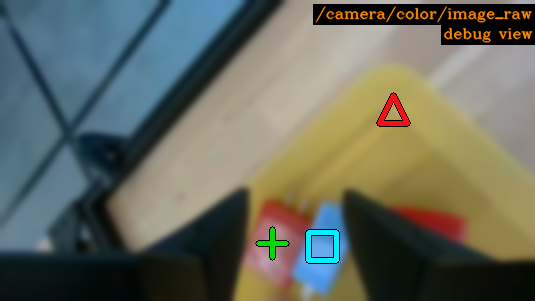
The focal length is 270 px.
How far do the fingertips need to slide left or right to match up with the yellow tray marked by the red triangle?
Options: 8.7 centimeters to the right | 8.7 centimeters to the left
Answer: 8.7 centimeters to the right
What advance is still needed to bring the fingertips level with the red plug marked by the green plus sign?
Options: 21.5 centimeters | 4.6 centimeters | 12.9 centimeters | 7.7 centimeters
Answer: 7.7 centimeters
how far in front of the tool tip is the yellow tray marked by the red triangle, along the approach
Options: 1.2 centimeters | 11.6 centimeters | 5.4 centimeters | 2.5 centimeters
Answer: 11.6 centimeters
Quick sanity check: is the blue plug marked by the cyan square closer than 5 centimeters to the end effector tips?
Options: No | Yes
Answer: No
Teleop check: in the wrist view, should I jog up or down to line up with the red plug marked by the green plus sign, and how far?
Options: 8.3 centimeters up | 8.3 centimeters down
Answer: 8.3 centimeters down
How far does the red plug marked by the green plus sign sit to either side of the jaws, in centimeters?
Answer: 0.9 centimeters to the left.
